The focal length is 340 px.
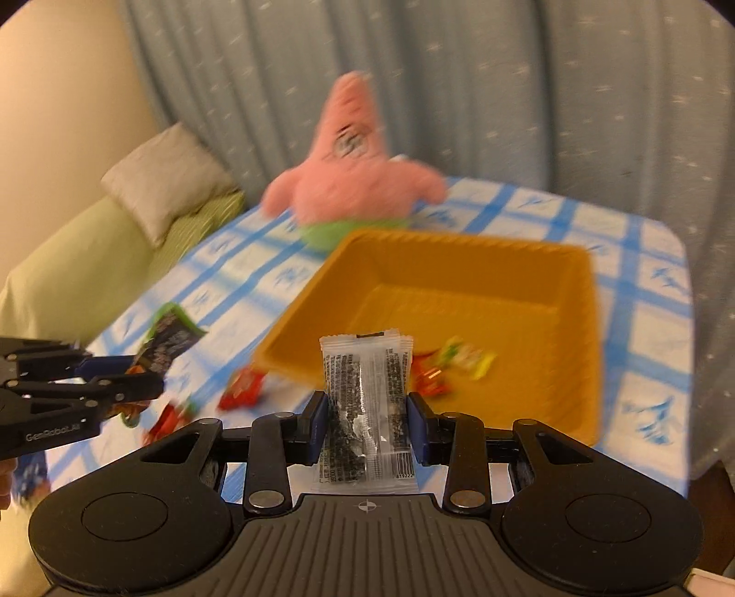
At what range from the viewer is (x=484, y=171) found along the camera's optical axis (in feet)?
1.927

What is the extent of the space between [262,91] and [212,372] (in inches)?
33.26

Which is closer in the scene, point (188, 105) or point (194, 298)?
point (194, 298)

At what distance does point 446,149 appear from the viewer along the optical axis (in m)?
0.711

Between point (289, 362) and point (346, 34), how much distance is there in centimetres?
70.3

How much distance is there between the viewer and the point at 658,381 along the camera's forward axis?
234 mm

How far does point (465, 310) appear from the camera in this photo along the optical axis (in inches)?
14.20

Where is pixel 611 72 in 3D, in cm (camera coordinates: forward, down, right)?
(34.5, -40.5, 40.4)

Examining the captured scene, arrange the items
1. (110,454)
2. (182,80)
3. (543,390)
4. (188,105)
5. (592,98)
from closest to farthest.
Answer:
(543,390) → (110,454) → (592,98) → (182,80) → (188,105)

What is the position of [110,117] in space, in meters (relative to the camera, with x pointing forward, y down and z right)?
(1.029, -0.908, -1.156)

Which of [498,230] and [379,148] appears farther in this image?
[498,230]

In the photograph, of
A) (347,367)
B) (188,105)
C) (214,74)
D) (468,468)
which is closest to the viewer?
(468,468)

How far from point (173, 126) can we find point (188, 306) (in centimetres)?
115.0

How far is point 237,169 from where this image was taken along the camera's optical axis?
1.174 metres

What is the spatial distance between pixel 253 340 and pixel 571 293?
1.182 feet

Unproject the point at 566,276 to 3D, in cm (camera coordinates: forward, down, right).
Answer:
(30.3, -4.2, 20.1)

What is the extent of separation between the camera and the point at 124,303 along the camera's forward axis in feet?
3.713

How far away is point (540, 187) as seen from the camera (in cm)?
53.0

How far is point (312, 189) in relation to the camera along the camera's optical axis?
1.341 feet

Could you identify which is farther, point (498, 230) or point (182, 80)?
point (182, 80)

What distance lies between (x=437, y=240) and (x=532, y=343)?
0.147 m

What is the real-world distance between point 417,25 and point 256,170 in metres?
0.816

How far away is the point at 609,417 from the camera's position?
231 millimetres
